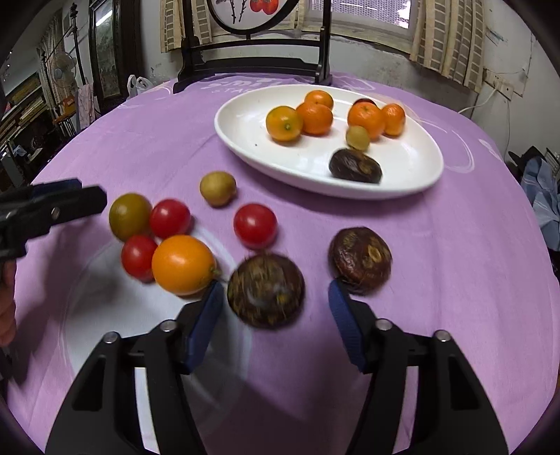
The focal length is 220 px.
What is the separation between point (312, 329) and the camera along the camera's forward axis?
10.8 cm

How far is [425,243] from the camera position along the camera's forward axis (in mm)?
139

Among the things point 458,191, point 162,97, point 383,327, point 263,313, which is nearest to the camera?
point 383,327

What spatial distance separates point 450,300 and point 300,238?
0.393 feet

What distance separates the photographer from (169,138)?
0.24 meters

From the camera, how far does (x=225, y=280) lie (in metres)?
0.13

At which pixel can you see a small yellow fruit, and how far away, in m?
[217, 188], 0.150 m

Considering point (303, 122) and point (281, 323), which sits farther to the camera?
point (303, 122)

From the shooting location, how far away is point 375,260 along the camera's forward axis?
0.11 meters

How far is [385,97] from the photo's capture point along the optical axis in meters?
0.33

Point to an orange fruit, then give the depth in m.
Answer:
(182, 264), 0.100 m

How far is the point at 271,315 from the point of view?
0.326ft

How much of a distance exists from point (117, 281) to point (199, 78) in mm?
564

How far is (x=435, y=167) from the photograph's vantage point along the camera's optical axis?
161 millimetres

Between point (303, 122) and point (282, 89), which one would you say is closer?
point (303, 122)

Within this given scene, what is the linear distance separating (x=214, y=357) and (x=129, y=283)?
0.08 meters

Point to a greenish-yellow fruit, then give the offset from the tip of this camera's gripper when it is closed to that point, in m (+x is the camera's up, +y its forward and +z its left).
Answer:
[130,216], offset (0.045, -0.006, 0.103)

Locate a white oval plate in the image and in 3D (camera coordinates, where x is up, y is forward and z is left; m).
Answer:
[245, 140], at (0.092, 0.211, 0.033)

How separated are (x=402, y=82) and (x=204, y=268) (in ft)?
3.60

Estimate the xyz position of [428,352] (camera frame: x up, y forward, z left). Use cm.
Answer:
(-4.8, 5.8, -5.9)

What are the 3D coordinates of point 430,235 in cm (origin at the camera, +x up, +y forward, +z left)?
(-0.5, 14.3, -12.5)
